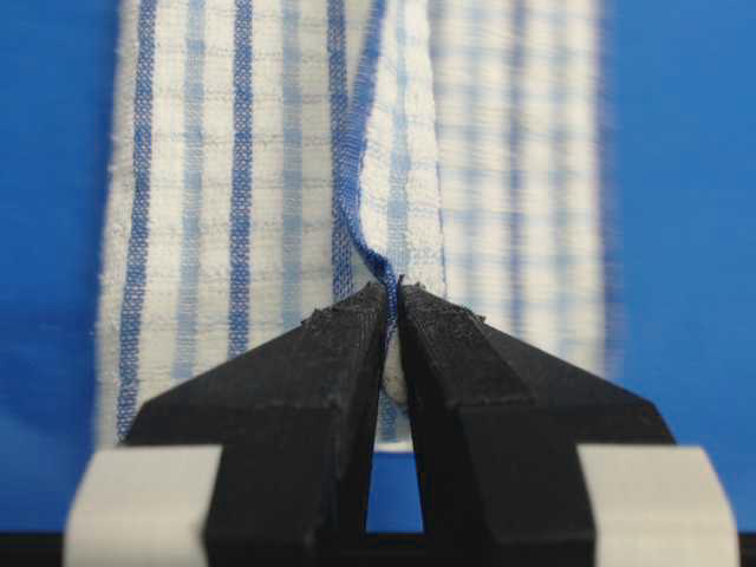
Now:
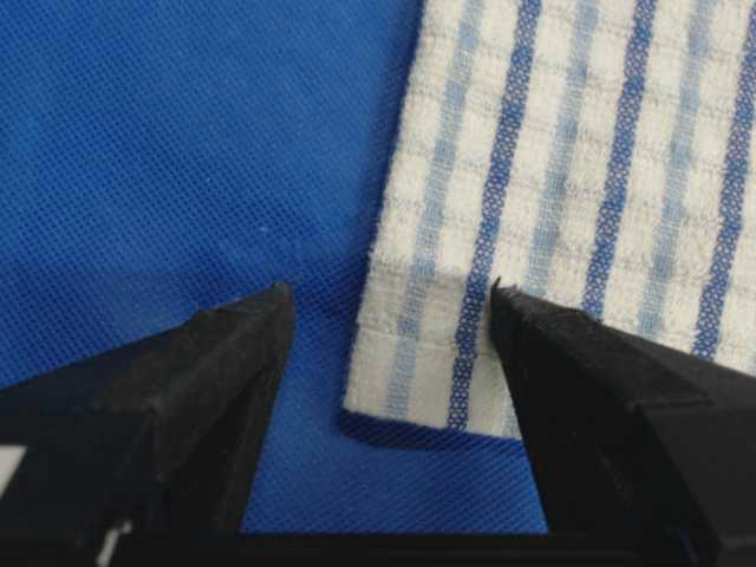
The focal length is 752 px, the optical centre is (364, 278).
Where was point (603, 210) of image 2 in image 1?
[233, 238]
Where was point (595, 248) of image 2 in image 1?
[234, 270]
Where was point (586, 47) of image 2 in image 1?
[198, 115]
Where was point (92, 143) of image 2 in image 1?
out of view
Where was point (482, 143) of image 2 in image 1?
[122, 206]
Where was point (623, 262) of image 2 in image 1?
[260, 277]
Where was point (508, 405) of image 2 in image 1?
hidden
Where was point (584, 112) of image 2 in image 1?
[206, 165]
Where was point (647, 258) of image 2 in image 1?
[280, 268]
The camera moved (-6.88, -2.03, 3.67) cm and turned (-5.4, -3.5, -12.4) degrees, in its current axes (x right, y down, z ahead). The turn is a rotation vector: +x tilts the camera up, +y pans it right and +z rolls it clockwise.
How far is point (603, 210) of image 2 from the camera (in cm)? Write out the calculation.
Same point in image 1: (233, 238)
Lens distortion: small
With the camera's turn undone = (233, 238) rotated by (5.4, 3.5, 12.4) degrees = (298, 145)
Disparity in x = 298 - 603 = -305 px
Pixels from centre = 298 - 364 = -66 px
Depth = (focal length · move right - pixels from centre · move ahead) / disparity = (752 · (-6.88) - (-66) · 3.67) / (-305) = (-5173.76 - (-242.22)) / (-305) = -4931.54 / (-305) = 16.2 cm
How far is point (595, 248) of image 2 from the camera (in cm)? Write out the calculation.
Same point in image 1: (234, 270)
Lens distortion: small
With the camera's turn undone = (234, 270) rotated by (5.4, 3.5, 12.4) degrees = (292, 177)
Disparity in x = 292 - 595 = -303 px
Pixels from centre = 292 - 364 = -72 px
Depth = (focal length · move right - pixels from centre · move ahead) / disparity = (752 · (-6.88) - (-72) · 3.67) / (-303) = (-5173.76 - (-264.24)) / (-303) = -4909.52 / (-303) = 16.2 cm
